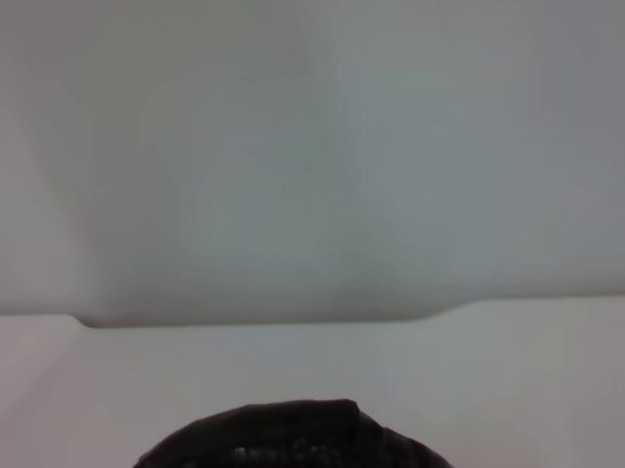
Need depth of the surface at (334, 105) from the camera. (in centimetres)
Approximately 41.7 cm
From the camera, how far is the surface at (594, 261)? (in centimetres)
Approximately 43.9 cm
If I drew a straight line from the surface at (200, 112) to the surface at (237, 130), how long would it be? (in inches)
Approximately 1.2 in
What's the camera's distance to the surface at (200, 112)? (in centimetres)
Approximately 44.6 cm
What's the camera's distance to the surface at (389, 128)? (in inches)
Approximately 16.4 in
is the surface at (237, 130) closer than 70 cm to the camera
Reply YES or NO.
YES
